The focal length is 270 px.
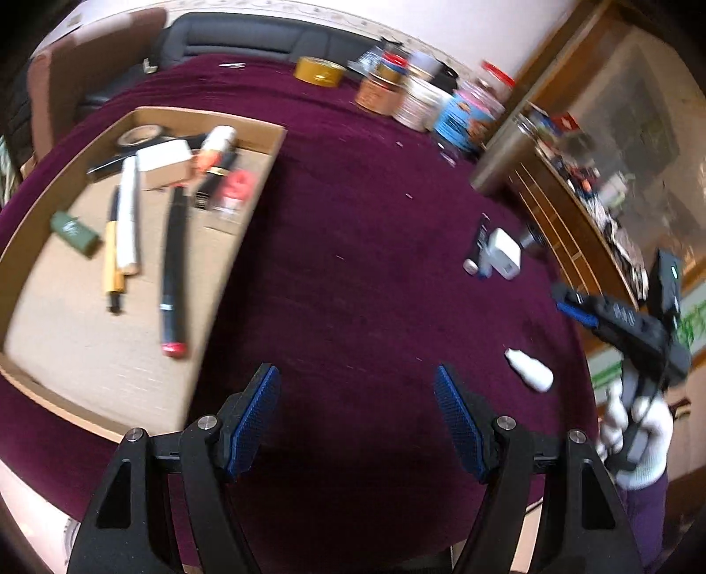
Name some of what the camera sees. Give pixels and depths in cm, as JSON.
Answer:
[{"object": "maroon table", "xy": [353, 221], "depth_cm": 25.5}, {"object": "cardboard tray", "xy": [246, 211], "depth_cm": 17.7}]

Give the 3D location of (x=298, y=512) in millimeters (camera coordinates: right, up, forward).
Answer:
(-32, -124, 119)

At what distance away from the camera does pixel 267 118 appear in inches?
11.89

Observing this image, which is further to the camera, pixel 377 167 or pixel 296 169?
pixel 377 167

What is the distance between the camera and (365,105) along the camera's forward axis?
426 millimetres

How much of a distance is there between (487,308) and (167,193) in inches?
13.33

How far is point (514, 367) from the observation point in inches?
9.36

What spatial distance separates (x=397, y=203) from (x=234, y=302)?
0.715ft

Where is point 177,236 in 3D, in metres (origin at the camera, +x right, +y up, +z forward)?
(-0.124, 0.044, 0.159)

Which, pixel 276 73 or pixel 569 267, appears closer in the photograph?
pixel 276 73

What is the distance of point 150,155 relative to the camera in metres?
0.170

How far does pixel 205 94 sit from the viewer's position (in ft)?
0.948

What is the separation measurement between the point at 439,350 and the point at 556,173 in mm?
1129

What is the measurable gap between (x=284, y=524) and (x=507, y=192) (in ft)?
1.981

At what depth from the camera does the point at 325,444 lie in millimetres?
148

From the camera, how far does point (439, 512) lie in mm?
146

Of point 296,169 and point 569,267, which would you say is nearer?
point 296,169

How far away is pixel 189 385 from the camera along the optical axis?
0.129m
